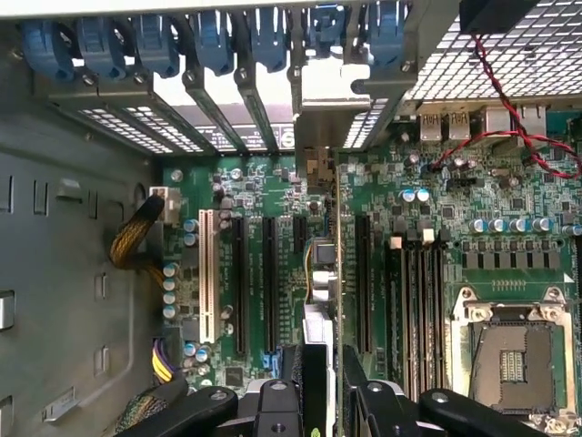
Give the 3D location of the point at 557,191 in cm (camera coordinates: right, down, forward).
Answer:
(17.8, -2.1, 23.5)

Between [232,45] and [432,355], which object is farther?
[432,355]

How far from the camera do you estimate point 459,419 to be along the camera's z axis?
9.0 cm

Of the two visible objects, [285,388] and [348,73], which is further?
[348,73]

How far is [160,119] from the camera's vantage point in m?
0.171

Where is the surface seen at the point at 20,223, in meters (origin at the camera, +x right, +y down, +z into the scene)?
(-0.104, 0.000, 0.136)

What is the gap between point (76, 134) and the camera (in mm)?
170

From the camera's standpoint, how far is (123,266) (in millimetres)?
194

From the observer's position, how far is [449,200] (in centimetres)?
24.0

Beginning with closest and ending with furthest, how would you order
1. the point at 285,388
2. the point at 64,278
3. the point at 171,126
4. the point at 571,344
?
the point at 285,388, the point at 64,278, the point at 171,126, the point at 571,344

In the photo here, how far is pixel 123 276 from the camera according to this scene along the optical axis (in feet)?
0.694

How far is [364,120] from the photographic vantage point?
0.176 m

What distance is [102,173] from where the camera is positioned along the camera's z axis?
7.56 inches

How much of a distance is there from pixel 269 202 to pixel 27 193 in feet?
0.458

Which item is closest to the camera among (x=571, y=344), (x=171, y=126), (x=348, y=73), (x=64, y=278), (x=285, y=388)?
(x=285, y=388)

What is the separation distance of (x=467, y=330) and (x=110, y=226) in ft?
0.758

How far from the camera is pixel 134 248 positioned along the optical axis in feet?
0.603

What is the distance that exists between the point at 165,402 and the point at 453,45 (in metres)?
0.210

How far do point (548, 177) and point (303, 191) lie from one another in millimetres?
164

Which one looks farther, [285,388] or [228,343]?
[228,343]

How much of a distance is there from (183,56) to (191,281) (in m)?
0.154

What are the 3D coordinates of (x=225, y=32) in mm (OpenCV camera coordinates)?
(-23, -67, 125)

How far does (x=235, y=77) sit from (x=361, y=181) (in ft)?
0.425
